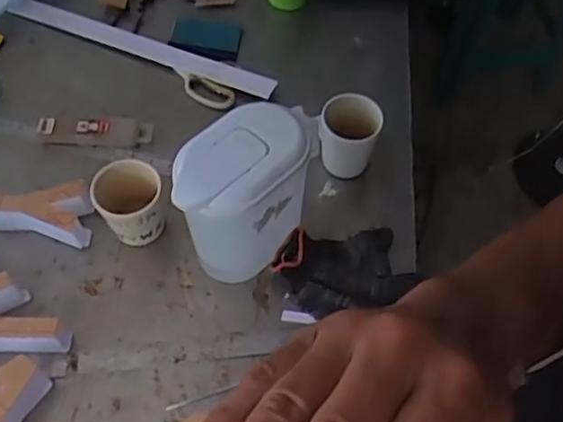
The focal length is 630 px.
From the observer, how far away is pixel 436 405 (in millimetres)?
180

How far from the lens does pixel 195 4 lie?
1024 mm

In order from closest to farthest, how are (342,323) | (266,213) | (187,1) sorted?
(342,323) → (266,213) → (187,1)

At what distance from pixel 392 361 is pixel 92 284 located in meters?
0.61

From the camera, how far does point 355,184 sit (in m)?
0.82

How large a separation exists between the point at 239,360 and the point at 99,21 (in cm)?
57.0

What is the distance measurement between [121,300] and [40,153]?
0.833 ft

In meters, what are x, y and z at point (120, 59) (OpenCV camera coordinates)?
(-0.235, -0.223, 0.946)

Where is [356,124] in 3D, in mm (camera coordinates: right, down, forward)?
(96, -109, 782)

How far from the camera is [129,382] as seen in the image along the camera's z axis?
68.9cm

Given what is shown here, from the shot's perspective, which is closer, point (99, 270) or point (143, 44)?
point (99, 270)

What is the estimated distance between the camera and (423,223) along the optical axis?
5.589ft

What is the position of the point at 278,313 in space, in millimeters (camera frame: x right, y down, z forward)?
(-2, 119, 725)

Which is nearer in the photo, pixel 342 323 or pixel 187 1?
pixel 342 323

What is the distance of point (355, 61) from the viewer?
100.4 cm

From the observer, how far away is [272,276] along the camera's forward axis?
73.6 centimetres

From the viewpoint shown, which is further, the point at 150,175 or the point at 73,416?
the point at 150,175

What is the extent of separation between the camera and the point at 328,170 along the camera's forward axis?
32.32 inches

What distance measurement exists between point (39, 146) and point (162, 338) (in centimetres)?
33.2

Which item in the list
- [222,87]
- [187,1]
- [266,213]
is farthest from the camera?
[187,1]

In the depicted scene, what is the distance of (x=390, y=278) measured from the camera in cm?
72.2

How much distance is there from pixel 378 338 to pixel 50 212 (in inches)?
24.45

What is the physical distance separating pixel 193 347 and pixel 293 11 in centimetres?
55.3
